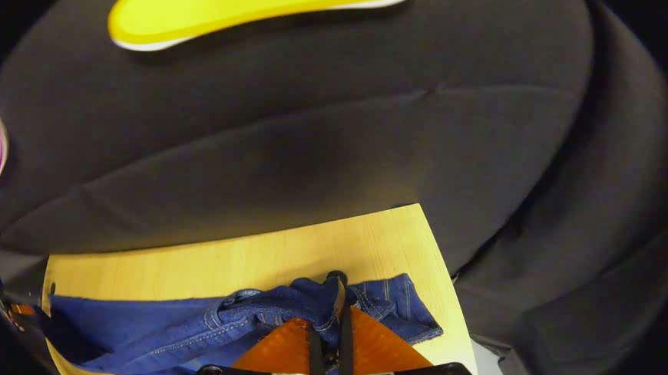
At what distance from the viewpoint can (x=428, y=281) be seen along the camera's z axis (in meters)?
0.243

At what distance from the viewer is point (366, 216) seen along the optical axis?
0.303 m

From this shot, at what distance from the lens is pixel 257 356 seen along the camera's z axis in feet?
0.239

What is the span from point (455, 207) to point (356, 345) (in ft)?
0.953

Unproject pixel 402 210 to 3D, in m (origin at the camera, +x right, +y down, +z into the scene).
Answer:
(0.088, 0.033, 0.302)

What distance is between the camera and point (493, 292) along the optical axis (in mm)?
462

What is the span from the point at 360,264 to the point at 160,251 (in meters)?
0.304

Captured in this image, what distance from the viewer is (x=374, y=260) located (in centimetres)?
26.6

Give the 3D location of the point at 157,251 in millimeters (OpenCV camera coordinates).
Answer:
(-278, 112, 301)

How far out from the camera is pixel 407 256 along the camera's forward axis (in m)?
0.265

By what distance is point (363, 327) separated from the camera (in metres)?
0.100

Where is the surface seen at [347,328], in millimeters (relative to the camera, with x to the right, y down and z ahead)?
(7, 76, 99)

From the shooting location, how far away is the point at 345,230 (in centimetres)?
29.8

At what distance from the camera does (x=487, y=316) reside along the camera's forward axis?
524 mm
